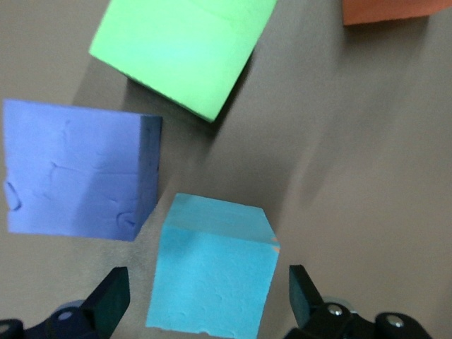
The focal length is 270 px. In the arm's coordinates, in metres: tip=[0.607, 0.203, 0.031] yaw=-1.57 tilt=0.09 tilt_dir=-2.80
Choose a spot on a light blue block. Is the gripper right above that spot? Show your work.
Light blue block: at (212, 275)
Where the gripper would land: (209, 270)
Error right in the image ~ 0.002 m
Error up in the image ~ 0.011 m
Image right, in the arm's axes = (cos(yaw), sin(yaw)) = (cos(-1.57), sin(-1.57)) = (0.001, -1.000)
Image up, in the arm's axes = (-sin(yaw), cos(yaw)) = (1.000, 0.001)
Move = error right * image right + error up * image up = 0.002 * (0.001, -1.000) + 0.011 * (1.000, 0.001) = (0.011, -0.002) m
New position = tip + move = (0.607, 0.203) + (0.011, -0.002) = (0.618, 0.201) m
Distance to move = sqrt(0.011**2 + (-0.002)**2) = 0.011 m
Lined up (within 0.02 m)? 0.011 < 0.02, so yes
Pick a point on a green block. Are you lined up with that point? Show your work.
Green block: at (180, 53)
Where the gripper would land: (209, 270)
Error right in the image ~ -0.009 m
Error up in the image ~ 0.117 m
Image right, in the arm's axes = (cos(yaw), sin(yaw)) = (cos(-1.57), sin(-1.57)) = (0.001, -1.000)
Image up, in the arm's axes = (-sin(yaw), cos(yaw)) = (1.000, 0.001)
Move = error right * image right + error up * image up = -0.009 * (0.001, -1.000) + 0.117 * (1.000, 0.001) = (0.117, 0.009) m
New position = tip + move = (0.607, 0.203) + (0.117, 0.009) = (0.724, 0.212) m
Distance to move = sqrt(0.117**2 + 0.009**2) = 0.117 m
Lined up (within 0.02 m)? 0.117 >= 0.02, so no
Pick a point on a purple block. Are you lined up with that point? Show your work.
Purple block: at (78, 173)
Where the gripper would land: (209, 270)
Error right in the image ~ -0.059 m
Error up in the image ~ 0.066 m
Image right, in the arm's axes = (cos(yaw), sin(yaw)) = (cos(-1.57), sin(-1.57)) = (0.001, -1.000)
Image up, in the arm's axes = (-sin(yaw), cos(yaw)) = (1.000, 0.001)
Move = error right * image right + error up * image up = -0.059 * (0.001, -1.000) + 0.066 * (1.000, 0.001) = (0.066, 0.059) m
New position = tip + move = (0.607, 0.203) + (0.066, 0.059) = (0.673, 0.262) m
Distance to move = sqrt(0.066**2 + 0.059**2) = 0.089 m
Lined up (within 0.02 m)? 0.089 >= 0.02, so no
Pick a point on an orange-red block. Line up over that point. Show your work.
Orange-red block: at (388, 10)
Where the gripper would land: (209, 270)
Error right in the image ~ 0.103 m
Error up in the image ~ 0.148 m
Image right, in the arm's axes = (cos(yaw), sin(yaw)) = (cos(-1.57), sin(-1.57)) = (0.001, -1.000)
Image up, in the arm's axes = (-sin(yaw), cos(yaw)) = (1.000, 0.001)
Move = error right * image right + error up * image up = 0.103 * (0.001, -1.000) + 0.148 * (1.000, 0.001) = (0.148, -0.103) m
New position = tip + move = (0.607, 0.203) + (0.148, -0.103) = (0.755, 0.100) m
Distance to move = sqrt(0.148**2 + (-0.103)**2) = 0.180 m
Lined up to begin with (within 0.02 m)? 0.180 >= 0.02, so no
